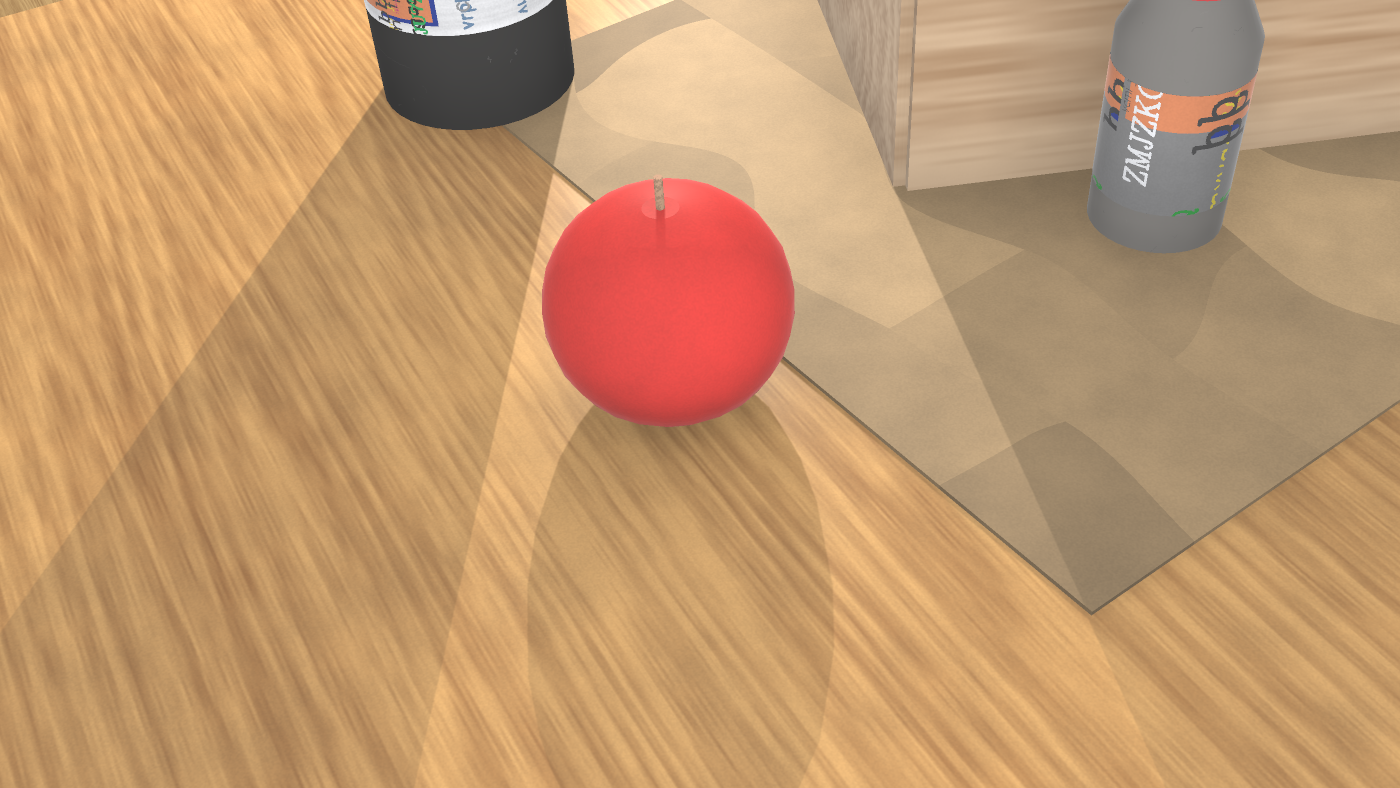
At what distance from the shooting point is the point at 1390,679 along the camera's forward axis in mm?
365

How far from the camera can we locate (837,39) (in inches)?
23.39

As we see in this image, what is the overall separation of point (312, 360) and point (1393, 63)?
1.247ft

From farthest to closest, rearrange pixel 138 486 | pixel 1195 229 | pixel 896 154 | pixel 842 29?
pixel 842 29 > pixel 896 154 > pixel 1195 229 > pixel 138 486

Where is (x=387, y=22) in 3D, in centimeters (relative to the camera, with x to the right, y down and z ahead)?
(-11.5, -13.6, 54.6)

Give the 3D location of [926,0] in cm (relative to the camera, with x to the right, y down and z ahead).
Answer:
(7.2, -12.5, 47.4)

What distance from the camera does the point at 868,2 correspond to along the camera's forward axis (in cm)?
52.7

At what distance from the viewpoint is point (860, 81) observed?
55.9 cm

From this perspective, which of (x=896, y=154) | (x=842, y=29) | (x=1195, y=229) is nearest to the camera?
(x=1195, y=229)

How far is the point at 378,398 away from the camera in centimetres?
46.0

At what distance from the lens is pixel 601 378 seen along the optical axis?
0.411 metres

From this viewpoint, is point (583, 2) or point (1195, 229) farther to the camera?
point (583, 2)

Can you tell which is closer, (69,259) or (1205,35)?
(1205,35)

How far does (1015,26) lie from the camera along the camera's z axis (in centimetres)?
48.5

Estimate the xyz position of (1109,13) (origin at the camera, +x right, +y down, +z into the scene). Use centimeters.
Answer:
(13.4, -12.4, 48.6)

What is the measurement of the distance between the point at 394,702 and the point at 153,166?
0.920 feet

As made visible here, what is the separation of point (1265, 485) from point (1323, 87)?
0.179m

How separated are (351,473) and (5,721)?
11.2 cm

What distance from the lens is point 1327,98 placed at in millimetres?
521

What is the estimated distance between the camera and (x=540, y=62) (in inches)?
22.14

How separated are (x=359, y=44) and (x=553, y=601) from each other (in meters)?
0.320

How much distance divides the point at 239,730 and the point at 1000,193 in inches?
12.06
